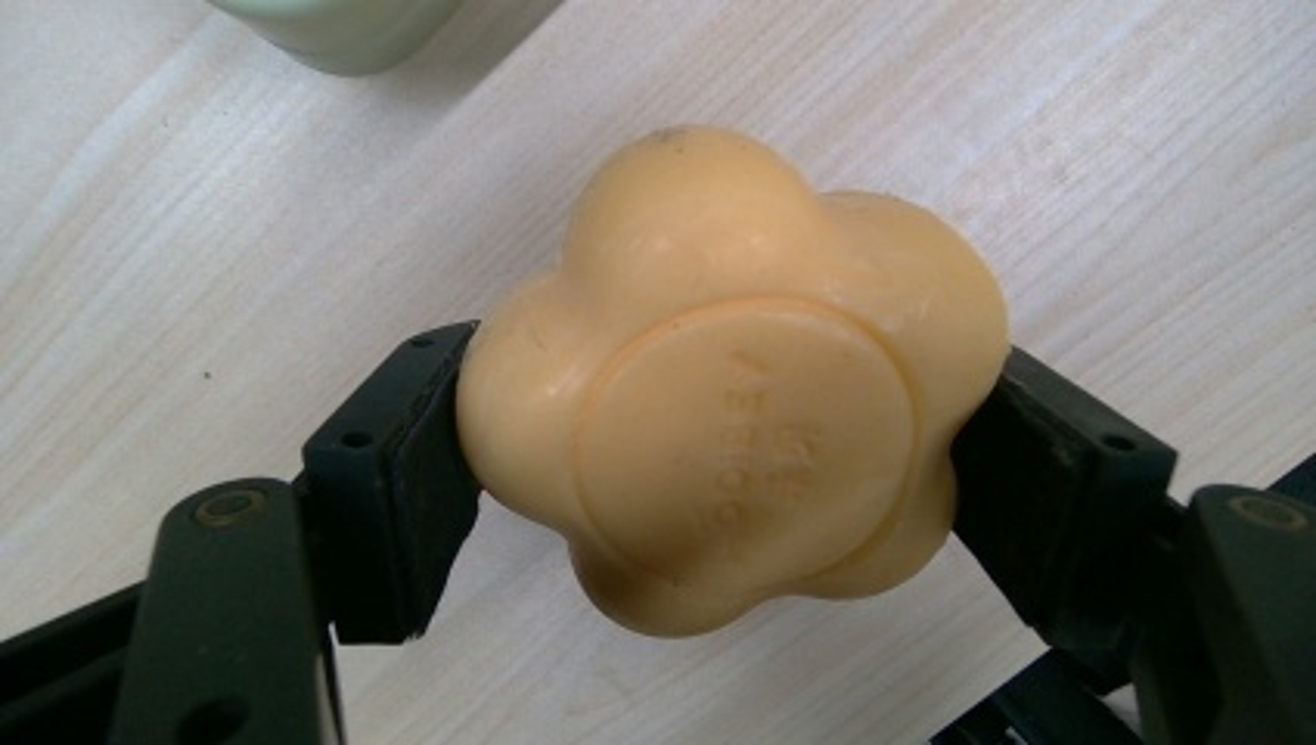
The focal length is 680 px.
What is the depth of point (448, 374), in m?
0.086
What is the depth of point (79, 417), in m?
0.145
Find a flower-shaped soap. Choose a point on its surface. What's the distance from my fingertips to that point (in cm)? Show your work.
Where the fingertips would meet: at (718, 384), depth ≈ 11.2 cm
Flower-shaped soap: at (724, 386), depth ≈ 7.2 cm
Forward = object depth - fingertip depth = 7.2 - 11.2 = -4.0 cm
Right of the fingertips ≈ -0.3 cm
Down from the fingertips ≈ -0.1 cm
Total distance = √(forward² + right² + down²) = √((-4.0)² + (-0.3)² + (-0.1)²) = 4.0 cm
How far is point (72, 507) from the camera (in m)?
0.150
